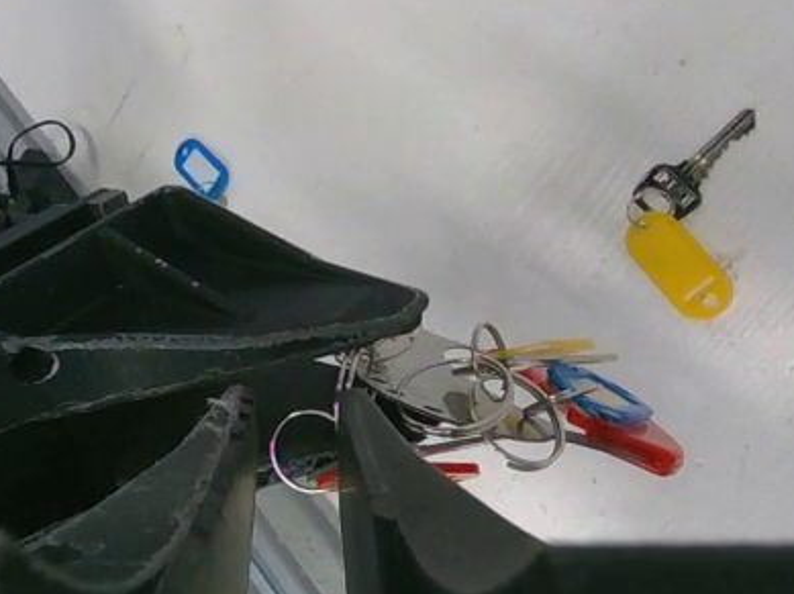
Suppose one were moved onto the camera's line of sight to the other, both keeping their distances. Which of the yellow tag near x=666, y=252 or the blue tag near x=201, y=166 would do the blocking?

the yellow tag

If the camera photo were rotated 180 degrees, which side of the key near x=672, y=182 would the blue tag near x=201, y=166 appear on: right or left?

right

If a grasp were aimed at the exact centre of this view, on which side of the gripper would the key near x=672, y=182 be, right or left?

right

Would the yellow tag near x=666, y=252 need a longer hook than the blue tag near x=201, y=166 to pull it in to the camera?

no

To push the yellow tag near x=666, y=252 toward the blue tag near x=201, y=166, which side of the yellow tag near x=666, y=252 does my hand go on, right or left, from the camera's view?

right

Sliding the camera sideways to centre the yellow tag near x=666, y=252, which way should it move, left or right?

right

